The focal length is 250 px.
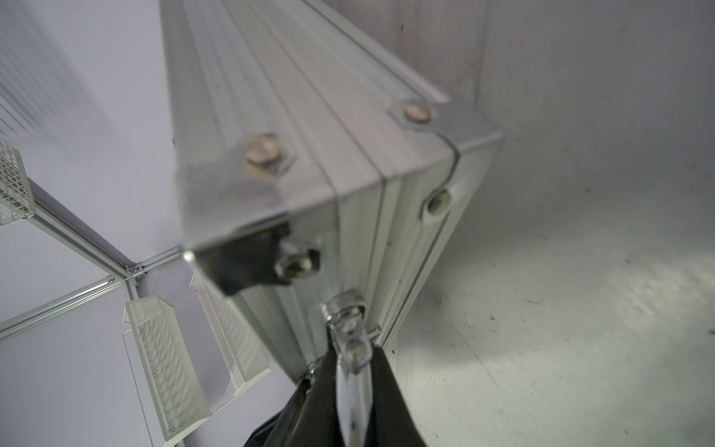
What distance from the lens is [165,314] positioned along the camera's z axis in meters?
0.713

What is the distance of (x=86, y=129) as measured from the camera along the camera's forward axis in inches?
19.31

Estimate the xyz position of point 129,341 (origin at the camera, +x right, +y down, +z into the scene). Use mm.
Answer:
(-655, 332, 730)

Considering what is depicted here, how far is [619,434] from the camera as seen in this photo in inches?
4.19

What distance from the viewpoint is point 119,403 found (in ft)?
2.188

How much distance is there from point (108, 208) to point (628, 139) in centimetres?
88.8

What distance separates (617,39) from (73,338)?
113.5cm

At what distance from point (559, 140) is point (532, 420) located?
0.495 feet

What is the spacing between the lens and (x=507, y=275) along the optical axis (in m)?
0.121

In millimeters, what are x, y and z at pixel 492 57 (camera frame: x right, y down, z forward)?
(49, -53, 88)

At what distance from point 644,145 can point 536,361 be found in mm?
104

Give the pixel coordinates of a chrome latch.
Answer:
(346, 313)

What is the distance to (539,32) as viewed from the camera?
0.246ft

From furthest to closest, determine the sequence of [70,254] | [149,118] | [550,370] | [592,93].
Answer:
[70,254] → [149,118] → [550,370] → [592,93]

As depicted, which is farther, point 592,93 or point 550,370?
point 550,370

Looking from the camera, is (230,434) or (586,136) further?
(230,434)

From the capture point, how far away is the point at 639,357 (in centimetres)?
9.0

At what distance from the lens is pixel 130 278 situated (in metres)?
0.794
